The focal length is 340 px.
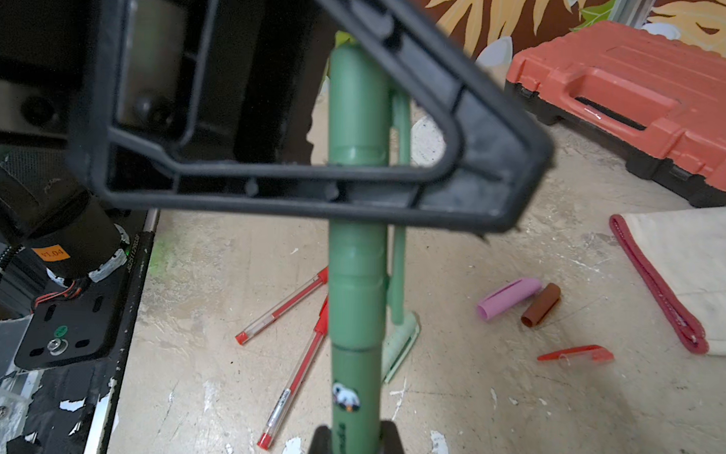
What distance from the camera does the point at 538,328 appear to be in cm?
27.3

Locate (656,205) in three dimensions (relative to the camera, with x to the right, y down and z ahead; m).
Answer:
(0.290, -0.018, 0.359)

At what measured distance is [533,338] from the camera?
0.266 m

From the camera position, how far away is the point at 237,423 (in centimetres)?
22.7

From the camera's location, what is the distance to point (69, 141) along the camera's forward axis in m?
0.070

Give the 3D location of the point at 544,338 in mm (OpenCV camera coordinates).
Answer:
(139, 81, 267)

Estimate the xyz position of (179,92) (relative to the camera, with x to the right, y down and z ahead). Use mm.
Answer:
(-37, -25, 68)

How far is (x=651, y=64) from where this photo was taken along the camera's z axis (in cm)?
42.7

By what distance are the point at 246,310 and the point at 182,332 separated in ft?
0.178

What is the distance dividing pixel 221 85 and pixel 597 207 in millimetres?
390

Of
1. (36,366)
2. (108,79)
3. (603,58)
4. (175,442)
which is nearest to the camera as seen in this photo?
(108,79)

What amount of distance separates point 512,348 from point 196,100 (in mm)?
267

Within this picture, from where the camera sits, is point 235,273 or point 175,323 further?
point 235,273

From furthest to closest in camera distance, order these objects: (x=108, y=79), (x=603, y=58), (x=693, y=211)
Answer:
(x=603, y=58) > (x=693, y=211) > (x=108, y=79)

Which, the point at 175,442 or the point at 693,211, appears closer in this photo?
the point at 175,442

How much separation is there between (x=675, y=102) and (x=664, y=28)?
0.297 meters

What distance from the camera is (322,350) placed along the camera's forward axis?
0.262 metres

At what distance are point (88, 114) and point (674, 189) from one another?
0.473m

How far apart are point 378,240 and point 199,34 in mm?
50

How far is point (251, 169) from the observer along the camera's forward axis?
0.205 ft

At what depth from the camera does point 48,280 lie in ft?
0.967

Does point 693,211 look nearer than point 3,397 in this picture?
No

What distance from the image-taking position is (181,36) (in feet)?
0.212
